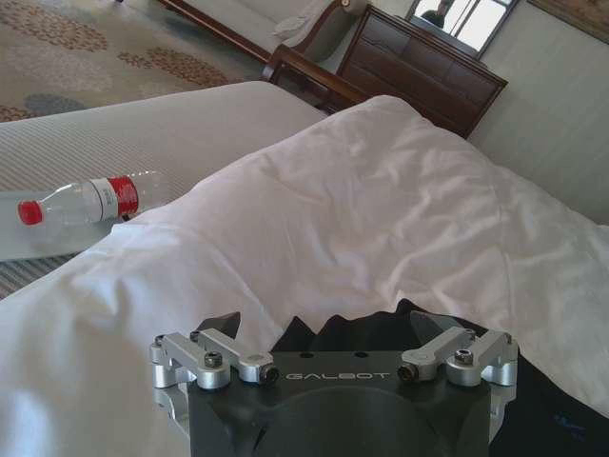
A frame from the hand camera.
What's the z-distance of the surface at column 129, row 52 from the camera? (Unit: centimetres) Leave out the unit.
237
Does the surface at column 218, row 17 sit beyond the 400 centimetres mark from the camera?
no
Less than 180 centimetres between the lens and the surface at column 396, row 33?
no
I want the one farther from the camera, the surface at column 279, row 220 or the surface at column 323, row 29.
surface at column 323, row 29
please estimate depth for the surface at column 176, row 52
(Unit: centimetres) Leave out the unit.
274
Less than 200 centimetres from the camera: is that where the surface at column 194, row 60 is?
no
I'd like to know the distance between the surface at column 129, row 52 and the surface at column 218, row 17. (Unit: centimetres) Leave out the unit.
89
